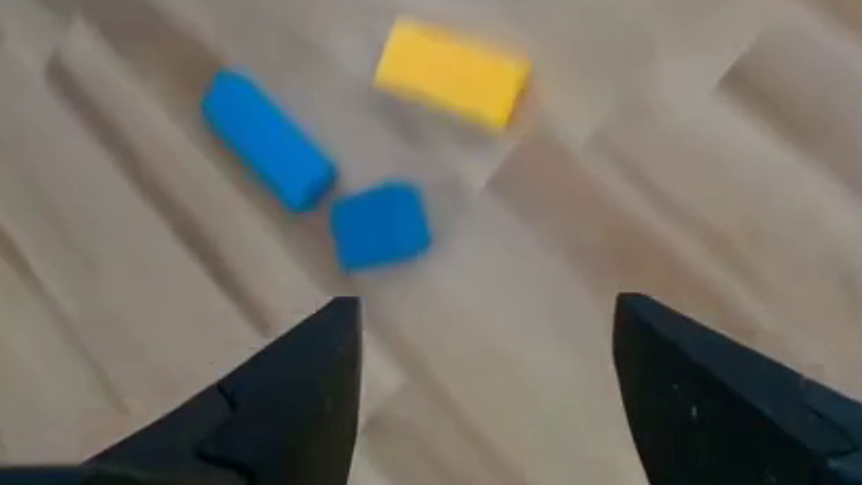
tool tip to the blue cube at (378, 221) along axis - 17.3 cm.
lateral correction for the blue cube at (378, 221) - Left.
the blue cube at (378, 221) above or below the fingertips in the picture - Above.
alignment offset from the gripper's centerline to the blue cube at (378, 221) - Left by 3.3 cm; down by 5.2 cm.
